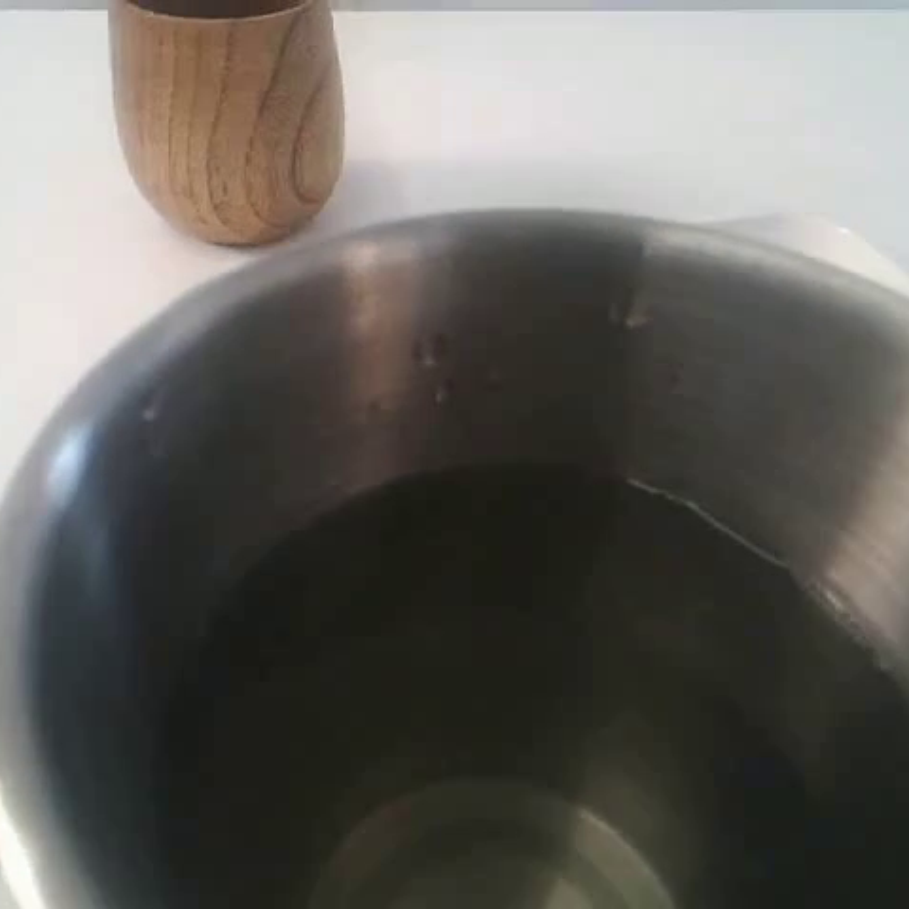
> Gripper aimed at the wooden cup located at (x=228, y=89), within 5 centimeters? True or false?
false
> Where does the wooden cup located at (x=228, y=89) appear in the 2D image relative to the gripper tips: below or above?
above
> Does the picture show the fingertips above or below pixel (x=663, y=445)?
below
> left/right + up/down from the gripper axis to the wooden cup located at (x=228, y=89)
left by 2.2 inches, up by 2.5 inches
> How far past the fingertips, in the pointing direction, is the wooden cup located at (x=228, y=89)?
7.8 inches
